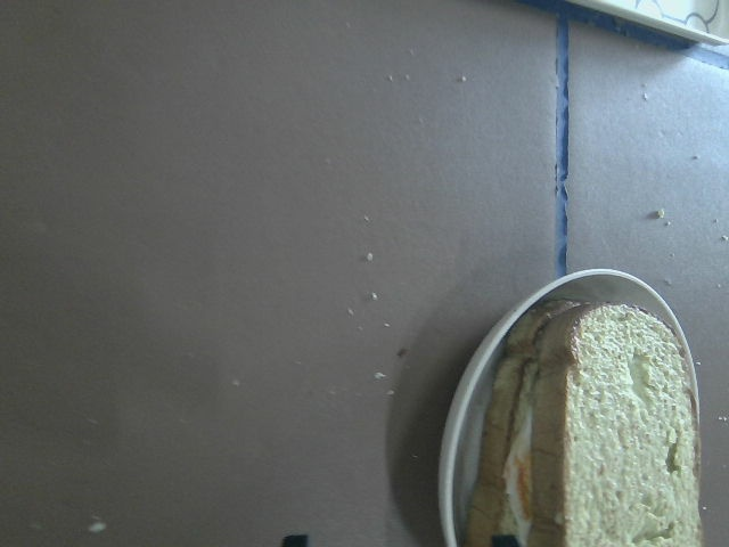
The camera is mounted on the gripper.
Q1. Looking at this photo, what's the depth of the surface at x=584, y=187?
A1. about 12.7 inches

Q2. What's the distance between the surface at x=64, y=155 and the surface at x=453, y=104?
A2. about 7.1 inches

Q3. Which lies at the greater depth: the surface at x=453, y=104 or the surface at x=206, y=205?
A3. the surface at x=453, y=104

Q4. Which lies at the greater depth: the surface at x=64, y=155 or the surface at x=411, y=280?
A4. the surface at x=411, y=280

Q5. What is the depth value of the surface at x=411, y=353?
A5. about 10.3 inches

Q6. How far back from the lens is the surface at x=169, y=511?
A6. about 8.2 inches

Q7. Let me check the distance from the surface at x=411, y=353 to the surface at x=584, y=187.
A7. about 6.1 inches

